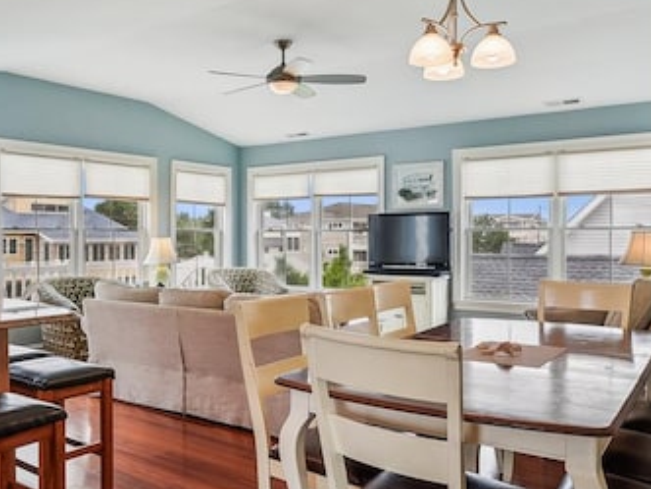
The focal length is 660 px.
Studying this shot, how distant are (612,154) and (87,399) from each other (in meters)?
5.50

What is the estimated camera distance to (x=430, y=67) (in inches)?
121

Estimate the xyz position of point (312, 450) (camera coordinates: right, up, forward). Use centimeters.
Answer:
(-5, -73, 236)

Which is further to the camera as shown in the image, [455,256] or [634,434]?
[455,256]

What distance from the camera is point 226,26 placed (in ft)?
16.5

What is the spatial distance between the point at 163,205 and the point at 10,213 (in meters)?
1.99

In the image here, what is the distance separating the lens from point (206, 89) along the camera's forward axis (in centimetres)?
699

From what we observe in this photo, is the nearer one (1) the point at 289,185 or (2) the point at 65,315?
(2) the point at 65,315

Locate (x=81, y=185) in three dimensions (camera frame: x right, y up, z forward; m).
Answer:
(-2.65, 0.64, 6.88)

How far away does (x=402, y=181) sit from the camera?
317 inches

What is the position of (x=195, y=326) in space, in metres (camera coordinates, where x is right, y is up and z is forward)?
(-0.85, -0.53, 4.20)

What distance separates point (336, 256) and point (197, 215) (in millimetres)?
1926

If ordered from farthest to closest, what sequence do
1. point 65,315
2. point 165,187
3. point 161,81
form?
1. point 165,187
2. point 161,81
3. point 65,315

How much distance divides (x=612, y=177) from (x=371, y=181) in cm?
270

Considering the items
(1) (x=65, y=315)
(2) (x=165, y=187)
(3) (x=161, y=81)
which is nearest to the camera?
(1) (x=65, y=315)

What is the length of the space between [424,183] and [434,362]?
21.0 ft

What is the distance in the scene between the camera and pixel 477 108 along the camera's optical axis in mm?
7270

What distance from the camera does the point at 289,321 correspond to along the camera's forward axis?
8.84 ft

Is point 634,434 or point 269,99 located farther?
point 269,99

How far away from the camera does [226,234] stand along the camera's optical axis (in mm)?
9067

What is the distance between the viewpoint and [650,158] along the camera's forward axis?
673cm

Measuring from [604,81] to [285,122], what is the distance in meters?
3.56

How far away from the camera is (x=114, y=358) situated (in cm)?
479
